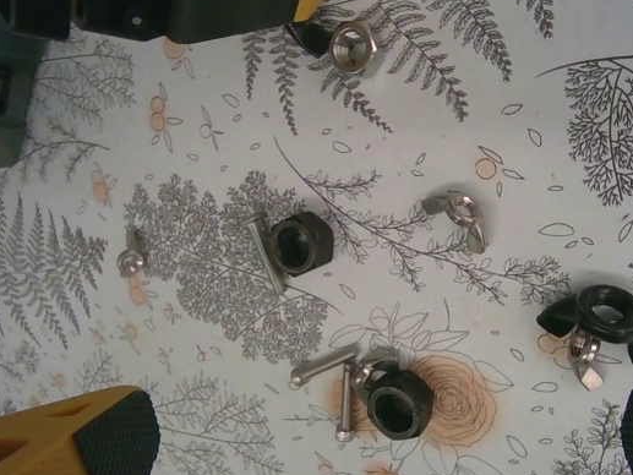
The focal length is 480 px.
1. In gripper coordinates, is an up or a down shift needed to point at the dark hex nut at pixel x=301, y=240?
Down.
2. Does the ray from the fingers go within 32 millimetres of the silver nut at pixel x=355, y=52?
No.
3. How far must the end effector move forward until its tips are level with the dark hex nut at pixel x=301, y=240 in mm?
117 millimetres.
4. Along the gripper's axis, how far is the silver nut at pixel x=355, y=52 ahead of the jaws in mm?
125 millimetres.
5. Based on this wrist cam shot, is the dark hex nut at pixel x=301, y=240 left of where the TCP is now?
Yes.
